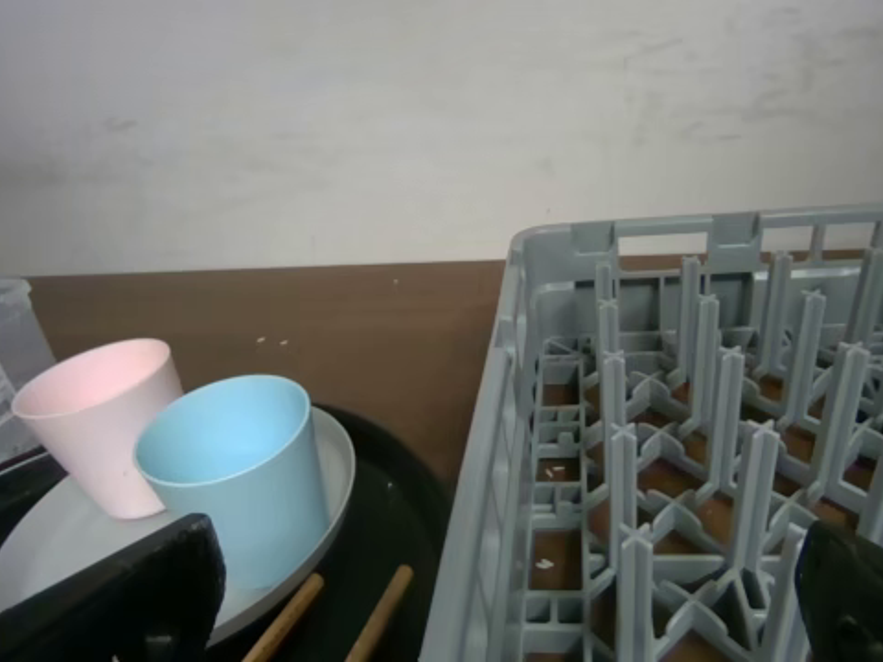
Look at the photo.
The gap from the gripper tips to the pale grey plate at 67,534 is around 14.1 in.
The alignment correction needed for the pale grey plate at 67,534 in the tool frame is 9.8 in left and 6.9 in down.
